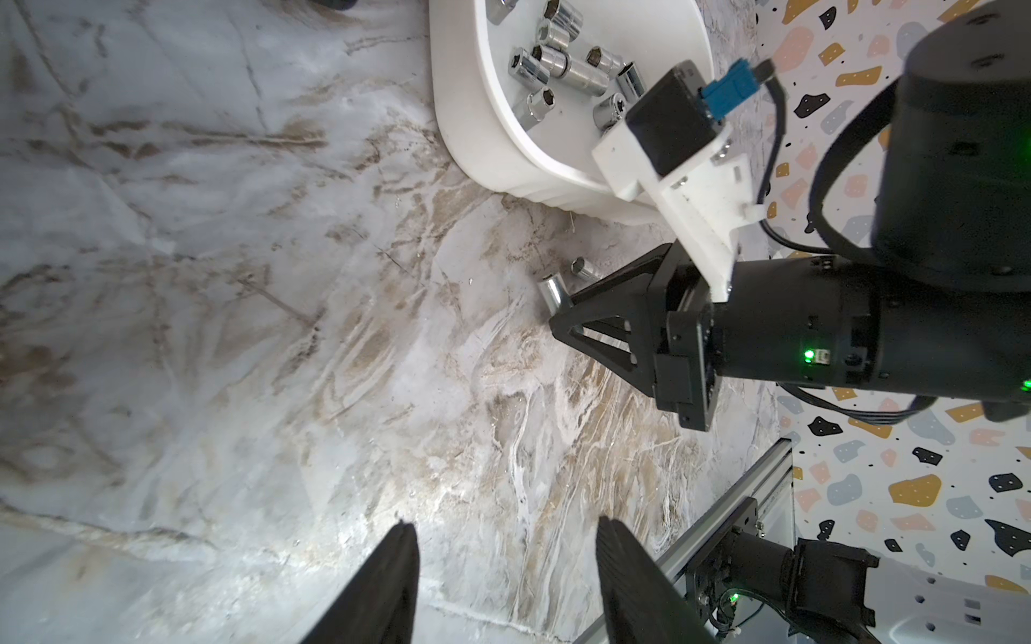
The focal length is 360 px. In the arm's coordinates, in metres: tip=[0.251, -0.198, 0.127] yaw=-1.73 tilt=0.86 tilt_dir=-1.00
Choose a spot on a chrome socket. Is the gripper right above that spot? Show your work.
Chrome socket: at (528, 72)
Spot straight below the gripper: (363, 455)
Offset right in the picture ≈ 0.095 m
Offset up in the picture ≈ 0.221 m
Picture right, in the arm's axes = (cos(yaw), sin(yaw)) = (cos(-1.73), sin(-1.73)) = (-0.159, -0.987)
Picture up, in the arm's axes = (-sin(yaw), cos(yaw)) = (0.987, -0.159)
Move = offset right · picture right + offset up · picture up = 0.095 · (-0.159, -0.987) + 0.221 · (0.987, -0.159) = (0.203, -0.129) m
Target = tip + move = (0.251, -0.198) + (0.203, -0.129) = (0.454, -0.327) m
Distance to move = √(0.203² + (-0.129)²) = 0.241 m
Lined up (within 0.02 m)? 0.241 ≥ 0.02, so no
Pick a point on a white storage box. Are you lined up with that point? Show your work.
White storage box: at (538, 164)
Spot straight below the gripper: (363, 455)
Offset right in the picture ≈ 0.055 m
Offset up in the picture ≈ 0.130 m
Picture right, in the arm's axes = (cos(yaw), sin(yaw)) = (cos(-1.73), sin(-1.73)) = (-0.159, -0.987)
Picture up, in the arm's axes = (-sin(yaw), cos(yaw)) = (0.987, -0.159)
Move = offset right · picture right + offset up · picture up = 0.055 · (-0.159, -0.987) + 0.130 · (0.987, -0.159) = (0.120, -0.075) m
Target = tip + move = (0.251, -0.198) + (0.120, -0.075) = (0.371, -0.273) m
Distance to move = √(0.120² + (-0.075)²) = 0.142 m
Lined up (within 0.02 m)? 0.142 ≥ 0.02, so no
